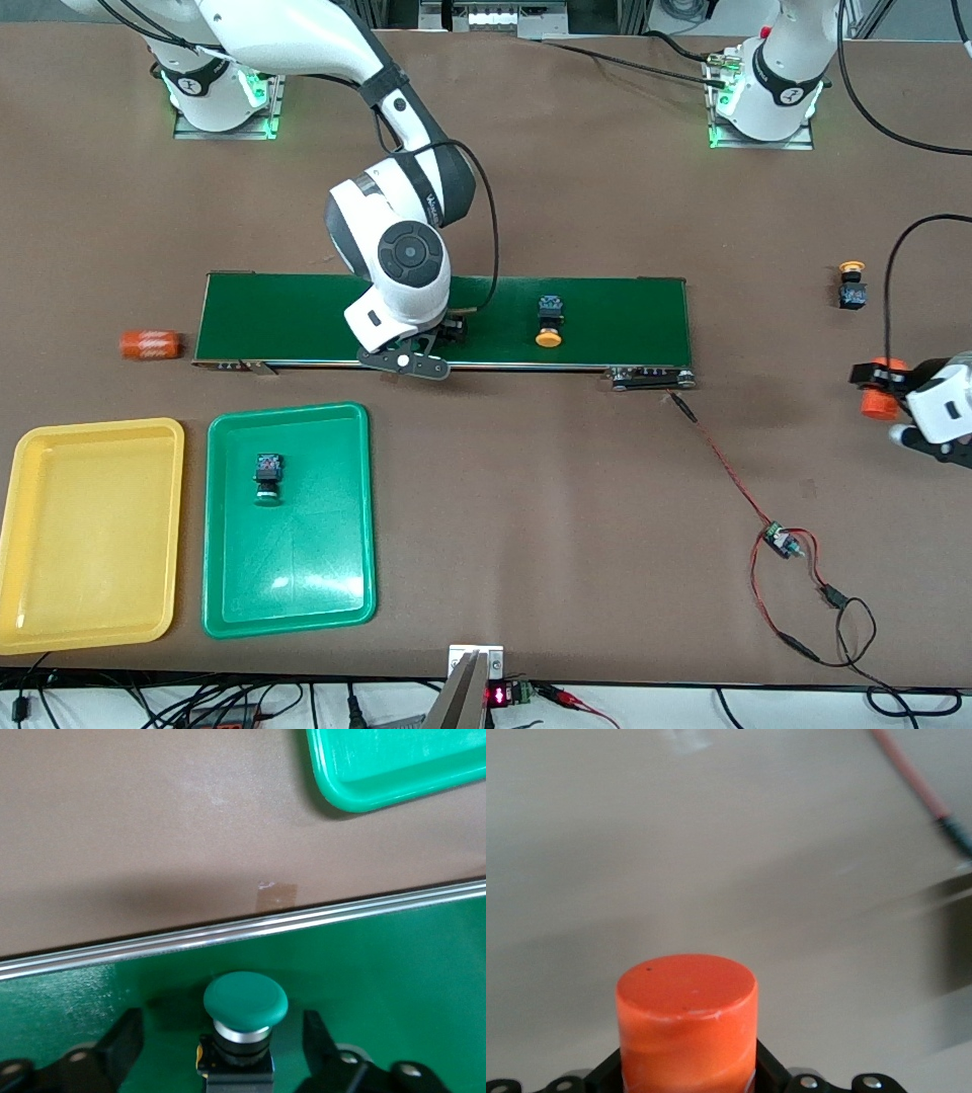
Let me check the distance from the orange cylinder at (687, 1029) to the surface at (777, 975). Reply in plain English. approx 0.206m
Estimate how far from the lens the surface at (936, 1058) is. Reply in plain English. Looks like 0.370m.
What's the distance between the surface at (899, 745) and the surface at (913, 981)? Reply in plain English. It's about 0.200m.
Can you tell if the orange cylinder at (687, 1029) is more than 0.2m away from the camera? No.
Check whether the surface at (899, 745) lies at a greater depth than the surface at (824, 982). No.
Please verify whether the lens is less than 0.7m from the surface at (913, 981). Yes.
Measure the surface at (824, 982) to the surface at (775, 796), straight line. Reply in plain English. Roughly 0.161m.
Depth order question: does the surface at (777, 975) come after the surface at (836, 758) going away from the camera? Yes.
